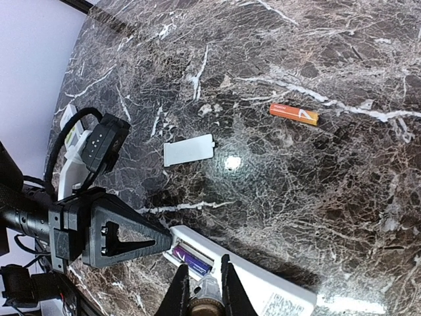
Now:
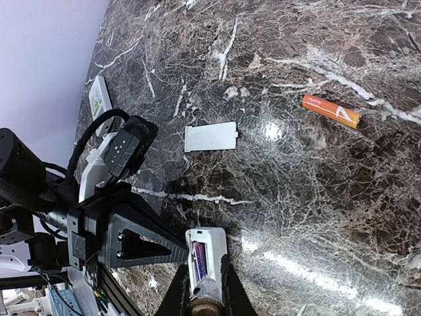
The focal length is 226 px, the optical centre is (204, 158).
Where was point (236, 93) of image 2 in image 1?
[210, 110]
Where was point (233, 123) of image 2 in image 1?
[209, 135]
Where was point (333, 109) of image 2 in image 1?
[295, 112]
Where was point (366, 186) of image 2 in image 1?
[332, 170]
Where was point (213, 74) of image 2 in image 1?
[187, 95]
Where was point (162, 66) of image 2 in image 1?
[137, 92]
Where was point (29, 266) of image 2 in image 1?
[4, 299]
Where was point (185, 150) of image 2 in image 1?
[165, 165]
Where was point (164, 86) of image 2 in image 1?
[140, 109]
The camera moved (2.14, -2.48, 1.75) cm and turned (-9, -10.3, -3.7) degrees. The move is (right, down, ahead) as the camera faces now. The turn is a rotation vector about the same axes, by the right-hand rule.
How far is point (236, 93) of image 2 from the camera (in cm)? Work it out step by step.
In image 1: (210, 110)
Lens distortion: small
Without the rotation = (210, 110) rotated by (9, 10.3, 3.7) degrees = (257, 72)
Disparity in x = 257 - 236 = 21 px
Pixels from centre = 257 - 204 = 53 px
Depth = (focal length * move right - pixels from centre * move ahead) / disparity = (226 * 2.14 - 53 * 1.75) / 21 = (483.64 - 92.75) / 21 = 390.89 / 21 = 18.6 cm
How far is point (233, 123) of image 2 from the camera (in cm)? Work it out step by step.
In image 1: (209, 135)
Lens distortion: small
Without the rotation = (209, 135) rotated by (9, 10.3, 3.7) degrees = (254, 99)
Disparity in y = 99 - 123 = -24 px
Pixels from centre = 99 - 158 = -59 px
Depth = (focal length * move down - pixels from centre * move ahead) / disparity = (226 * (-2.48) - (-59) * 1.75) / (-24) = (-560.48 - (-103.25)) / (-24) = -457.23 / (-24) = 19.1 cm
